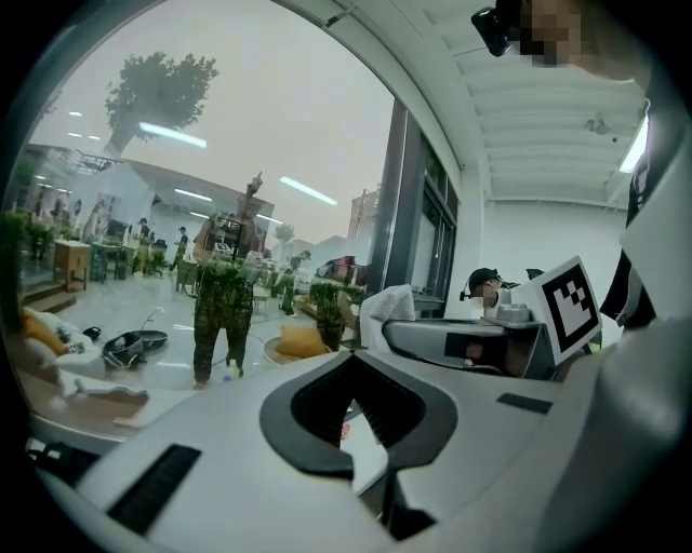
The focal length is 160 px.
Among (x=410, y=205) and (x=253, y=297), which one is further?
(x=410, y=205)

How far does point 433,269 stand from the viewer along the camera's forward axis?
1.255 metres

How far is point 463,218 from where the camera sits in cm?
138.1

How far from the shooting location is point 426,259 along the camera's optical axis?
1191mm

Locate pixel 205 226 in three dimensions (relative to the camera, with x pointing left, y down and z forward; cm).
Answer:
(52.3, -17.4, 48.1)

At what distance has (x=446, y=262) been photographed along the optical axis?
1.404m

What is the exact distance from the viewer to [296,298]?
696 millimetres

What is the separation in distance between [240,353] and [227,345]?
0.208ft

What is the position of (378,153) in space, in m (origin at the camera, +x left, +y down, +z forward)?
(-0.210, -0.792, 0.931)

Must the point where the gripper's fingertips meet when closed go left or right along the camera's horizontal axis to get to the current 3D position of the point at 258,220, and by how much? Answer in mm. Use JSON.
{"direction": "left", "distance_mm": 374}

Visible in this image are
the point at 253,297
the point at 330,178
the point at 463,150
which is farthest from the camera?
the point at 463,150

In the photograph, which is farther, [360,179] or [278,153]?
[360,179]

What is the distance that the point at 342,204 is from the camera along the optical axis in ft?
2.761

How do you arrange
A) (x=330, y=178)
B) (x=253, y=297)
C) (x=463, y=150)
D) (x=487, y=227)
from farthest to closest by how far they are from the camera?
(x=487, y=227) → (x=463, y=150) → (x=330, y=178) → (x=253, y=297)

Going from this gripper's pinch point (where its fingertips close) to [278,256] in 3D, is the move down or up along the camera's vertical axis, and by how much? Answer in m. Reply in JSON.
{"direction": "up", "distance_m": 0.125}

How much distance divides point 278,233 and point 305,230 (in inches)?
5.09

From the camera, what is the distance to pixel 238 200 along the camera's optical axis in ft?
1.789

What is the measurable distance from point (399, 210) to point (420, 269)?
1.613ft

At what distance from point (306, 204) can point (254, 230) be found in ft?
0.891

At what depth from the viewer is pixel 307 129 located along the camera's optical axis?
0.653 metres

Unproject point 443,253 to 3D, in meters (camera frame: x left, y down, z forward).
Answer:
(-0.881, -0.181, 1.358)

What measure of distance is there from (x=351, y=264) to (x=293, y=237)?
0.339 m

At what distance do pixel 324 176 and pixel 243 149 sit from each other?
1.330 feet

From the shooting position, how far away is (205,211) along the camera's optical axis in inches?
18.51

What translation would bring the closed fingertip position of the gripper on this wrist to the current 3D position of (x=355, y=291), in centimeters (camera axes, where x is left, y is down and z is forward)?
(-3.5, 4.5, 76.9)

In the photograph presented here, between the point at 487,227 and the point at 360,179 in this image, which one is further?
the point at 487,227

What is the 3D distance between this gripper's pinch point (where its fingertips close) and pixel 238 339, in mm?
623
